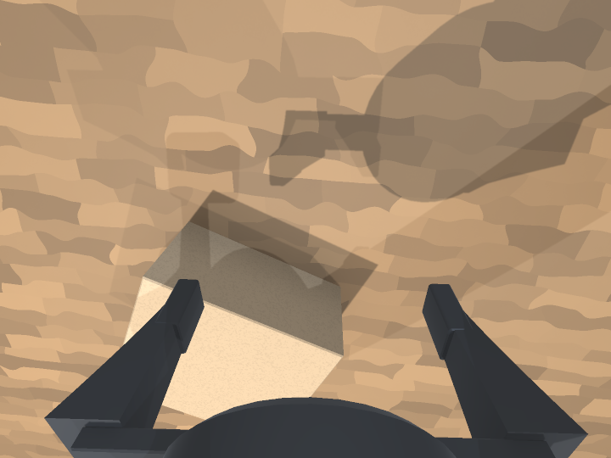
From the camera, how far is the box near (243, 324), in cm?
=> 17.2 cm.
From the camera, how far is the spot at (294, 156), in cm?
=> 19.1 cm.
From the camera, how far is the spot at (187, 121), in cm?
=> 18.5 cm.
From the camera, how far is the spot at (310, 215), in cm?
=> 20.8 cm.
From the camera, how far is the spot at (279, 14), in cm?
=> 15.8 cm.
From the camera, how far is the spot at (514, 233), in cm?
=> 20.5 cm.
